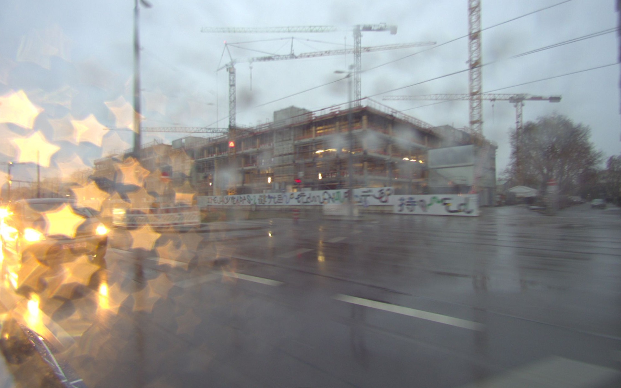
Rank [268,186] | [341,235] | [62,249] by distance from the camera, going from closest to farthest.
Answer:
[62,249]
[341,235]
[268,186]

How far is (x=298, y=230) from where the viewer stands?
51.1 ft

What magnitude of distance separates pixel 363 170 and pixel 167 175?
38332mm

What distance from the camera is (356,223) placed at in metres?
19.7

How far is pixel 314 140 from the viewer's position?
59.0m

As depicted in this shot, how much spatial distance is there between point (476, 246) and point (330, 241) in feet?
85.1

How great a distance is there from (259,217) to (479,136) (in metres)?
45.4

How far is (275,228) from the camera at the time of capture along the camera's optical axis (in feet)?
55.7

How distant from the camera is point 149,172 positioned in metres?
16.8

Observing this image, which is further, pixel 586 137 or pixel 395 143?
pixel 395 143

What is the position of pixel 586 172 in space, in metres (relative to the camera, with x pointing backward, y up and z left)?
(-27.33, 1.69, -23.79)

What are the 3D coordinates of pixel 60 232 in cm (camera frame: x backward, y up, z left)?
(-800, -97, 607)

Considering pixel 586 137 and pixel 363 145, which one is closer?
pixel 586 137

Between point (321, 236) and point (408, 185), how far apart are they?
180 feet

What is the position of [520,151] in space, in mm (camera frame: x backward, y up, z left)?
(-30066, 3776, -19978)

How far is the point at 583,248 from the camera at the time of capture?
27253 millimetres

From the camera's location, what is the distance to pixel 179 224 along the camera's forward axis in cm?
1614

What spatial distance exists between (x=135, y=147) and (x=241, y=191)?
208 feet

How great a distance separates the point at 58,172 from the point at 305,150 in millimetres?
58085

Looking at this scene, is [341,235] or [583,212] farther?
[583,212]

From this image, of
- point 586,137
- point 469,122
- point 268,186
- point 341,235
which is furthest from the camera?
point 268,186

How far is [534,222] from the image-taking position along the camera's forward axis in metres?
29.5

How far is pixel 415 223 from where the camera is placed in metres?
34.2
